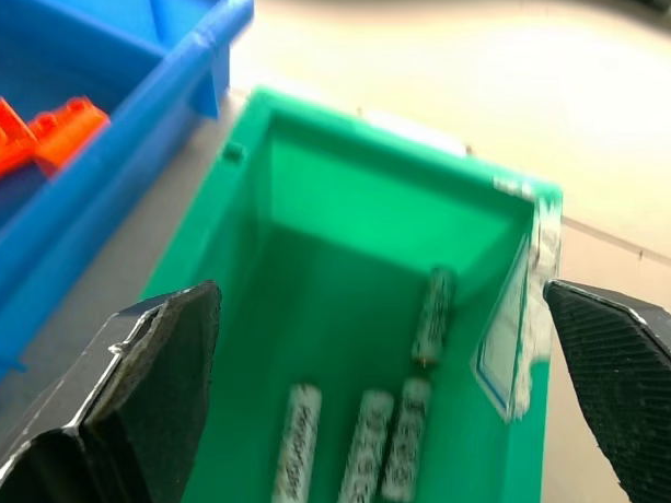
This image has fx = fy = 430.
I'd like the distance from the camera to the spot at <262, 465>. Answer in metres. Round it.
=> The spot at <262, 465> sits about 0.17 meters away.
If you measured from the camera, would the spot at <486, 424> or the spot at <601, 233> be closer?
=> I'd say the spot at <486, 424>.
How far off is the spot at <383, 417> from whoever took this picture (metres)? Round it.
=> Estimated at 0.18 meters.
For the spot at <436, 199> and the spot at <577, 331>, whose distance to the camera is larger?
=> The spot at <436, 199> lies farther out.
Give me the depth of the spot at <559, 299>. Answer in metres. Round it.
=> The camera is 0.09 meters from the spot at <559, 299>.
